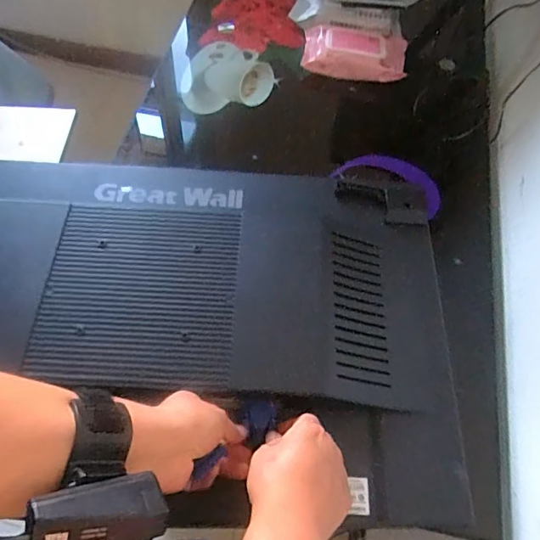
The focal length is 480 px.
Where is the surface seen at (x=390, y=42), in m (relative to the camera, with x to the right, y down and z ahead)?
(0.191, -0.358, 0.753)

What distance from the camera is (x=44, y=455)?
0.874ft

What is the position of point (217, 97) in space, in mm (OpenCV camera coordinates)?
(-83, -273, 755)

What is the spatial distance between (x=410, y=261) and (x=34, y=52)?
176.4cm

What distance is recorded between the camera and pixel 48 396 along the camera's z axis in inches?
11.53

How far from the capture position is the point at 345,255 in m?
0.528

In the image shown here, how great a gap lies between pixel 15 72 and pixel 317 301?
1.217m

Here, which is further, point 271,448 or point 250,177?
point 250,177

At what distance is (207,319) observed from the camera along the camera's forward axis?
0.481 m

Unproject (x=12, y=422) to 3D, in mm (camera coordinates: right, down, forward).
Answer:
(-140, 83, 260)

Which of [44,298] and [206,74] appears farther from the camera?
[206,74]

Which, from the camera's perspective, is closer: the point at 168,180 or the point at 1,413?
the point at 1,413

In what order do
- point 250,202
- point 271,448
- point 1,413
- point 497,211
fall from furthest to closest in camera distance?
1. point 497,211
2. point 250,202
3. point 271,448
4. point 1,413

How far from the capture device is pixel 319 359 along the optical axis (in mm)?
455

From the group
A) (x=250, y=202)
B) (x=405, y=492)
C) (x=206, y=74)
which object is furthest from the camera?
(x=206, y=74)

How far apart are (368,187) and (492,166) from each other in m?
0.213

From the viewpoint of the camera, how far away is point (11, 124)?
1.095m

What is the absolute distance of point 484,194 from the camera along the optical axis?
2.241 feet

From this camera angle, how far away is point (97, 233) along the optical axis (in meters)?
0.520

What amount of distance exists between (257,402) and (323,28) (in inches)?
24.44

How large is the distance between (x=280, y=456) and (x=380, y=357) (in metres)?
0.168

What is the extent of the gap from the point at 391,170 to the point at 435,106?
0.628ft

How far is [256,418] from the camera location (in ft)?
1.461
